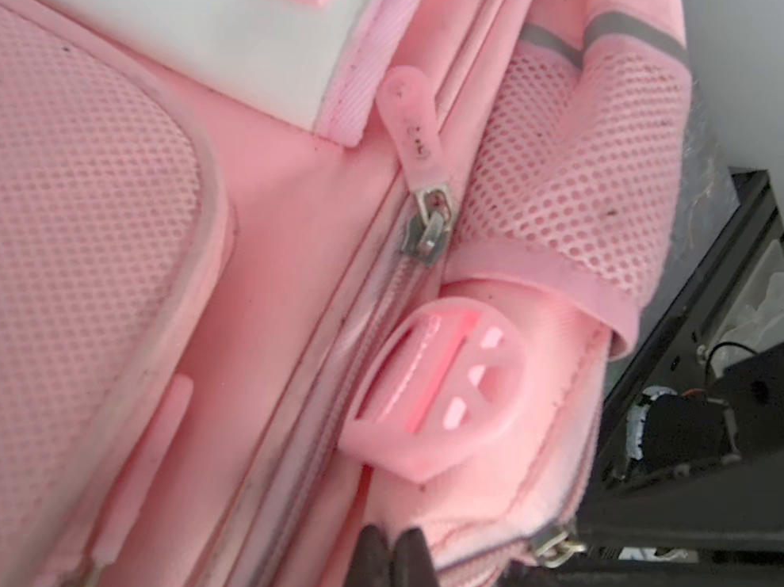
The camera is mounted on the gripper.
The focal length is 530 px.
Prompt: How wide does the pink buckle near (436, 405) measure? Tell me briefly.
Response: 2.7 cm

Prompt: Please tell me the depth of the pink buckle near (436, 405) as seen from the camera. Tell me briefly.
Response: It's roughly 9.5 cm from the lens.

